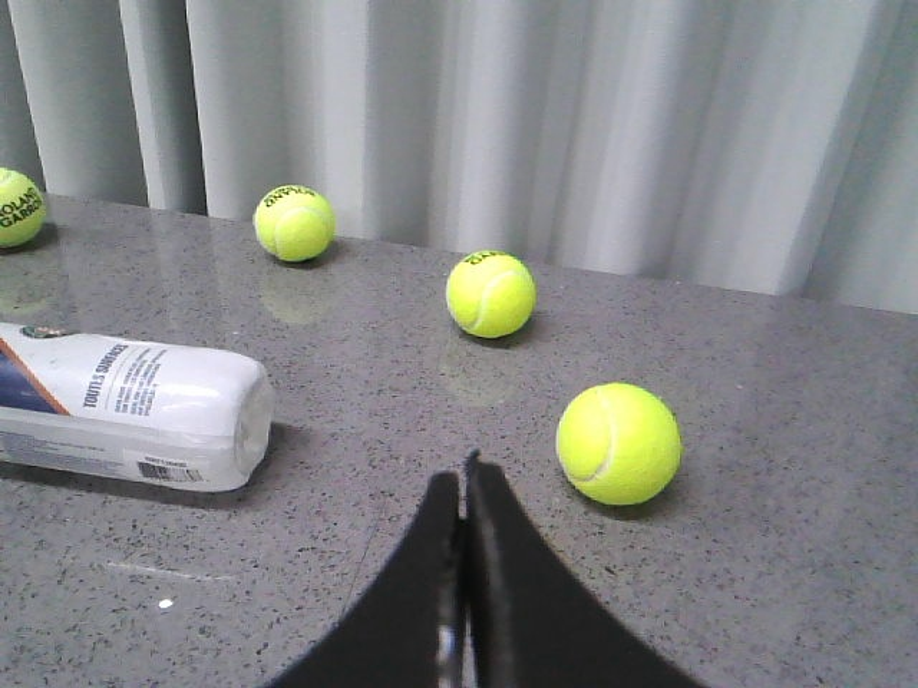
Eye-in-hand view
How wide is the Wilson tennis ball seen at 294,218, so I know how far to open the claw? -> 2.6 inches
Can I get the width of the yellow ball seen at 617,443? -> 2.6 inches
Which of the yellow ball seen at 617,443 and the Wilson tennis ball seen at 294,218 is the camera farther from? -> the Wilson tennis ball
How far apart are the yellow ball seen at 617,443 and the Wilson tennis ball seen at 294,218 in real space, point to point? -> 13.9 inches
